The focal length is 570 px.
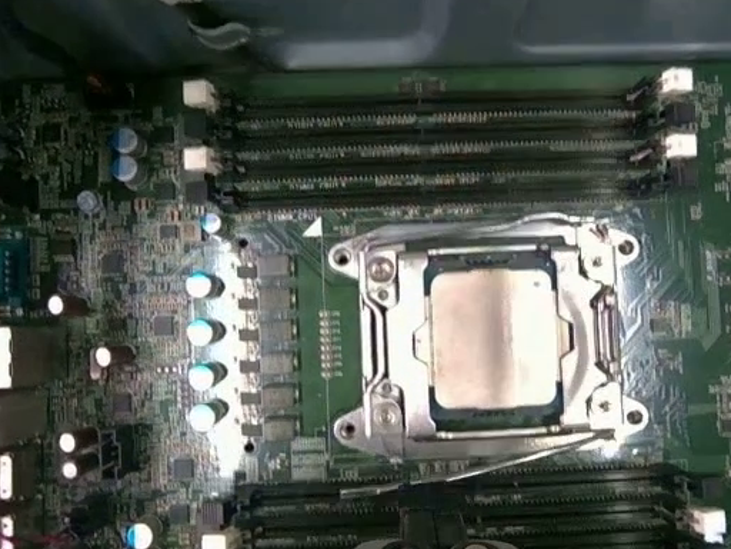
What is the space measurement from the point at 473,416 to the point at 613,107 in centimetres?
11.3

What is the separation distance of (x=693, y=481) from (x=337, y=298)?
0.125 metres

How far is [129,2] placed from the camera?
15.6cm

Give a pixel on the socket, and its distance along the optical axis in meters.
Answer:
[371, 279], 0.183 meters

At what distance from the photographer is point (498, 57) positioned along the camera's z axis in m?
0.189

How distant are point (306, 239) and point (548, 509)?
11.9 cm

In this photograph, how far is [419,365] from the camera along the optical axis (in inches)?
7.04

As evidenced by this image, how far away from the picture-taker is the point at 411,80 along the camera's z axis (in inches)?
7.55

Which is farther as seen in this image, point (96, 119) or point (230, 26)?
point (96, 119)

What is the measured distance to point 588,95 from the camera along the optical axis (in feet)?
0.611

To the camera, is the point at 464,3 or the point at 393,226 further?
the point at 393,226

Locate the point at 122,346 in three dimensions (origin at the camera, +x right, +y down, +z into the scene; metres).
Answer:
(-0.078, 0.023, 0.184)

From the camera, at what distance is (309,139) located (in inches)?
7.46

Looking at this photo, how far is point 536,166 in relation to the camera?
0.614ft

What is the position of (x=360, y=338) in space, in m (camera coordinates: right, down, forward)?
(-0.001, 0.021, 0.186)

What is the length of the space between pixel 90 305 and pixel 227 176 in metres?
0.063

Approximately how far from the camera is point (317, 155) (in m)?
0.191
